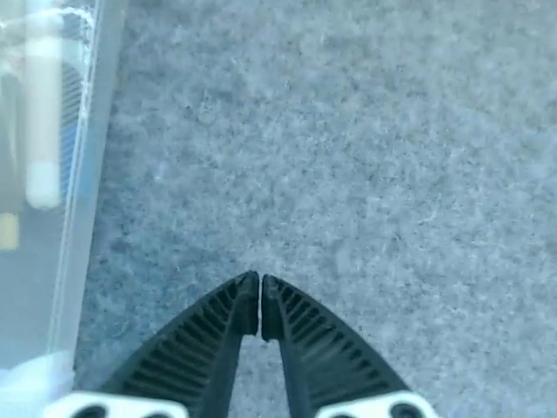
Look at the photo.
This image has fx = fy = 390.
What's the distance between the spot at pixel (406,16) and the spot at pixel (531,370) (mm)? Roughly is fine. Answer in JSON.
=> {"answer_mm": 164}
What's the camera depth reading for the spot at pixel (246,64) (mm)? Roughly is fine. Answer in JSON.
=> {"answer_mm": 166}
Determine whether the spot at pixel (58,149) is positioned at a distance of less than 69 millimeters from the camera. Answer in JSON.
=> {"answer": false}
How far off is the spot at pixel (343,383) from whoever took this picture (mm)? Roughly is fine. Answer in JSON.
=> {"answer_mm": 80}
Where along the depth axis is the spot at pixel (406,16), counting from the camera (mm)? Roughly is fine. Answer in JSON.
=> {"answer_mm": 186}
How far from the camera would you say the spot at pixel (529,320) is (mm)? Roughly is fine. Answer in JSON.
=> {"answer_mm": 163}
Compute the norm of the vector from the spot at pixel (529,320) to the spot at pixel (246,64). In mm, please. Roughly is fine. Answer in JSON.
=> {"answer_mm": 159}
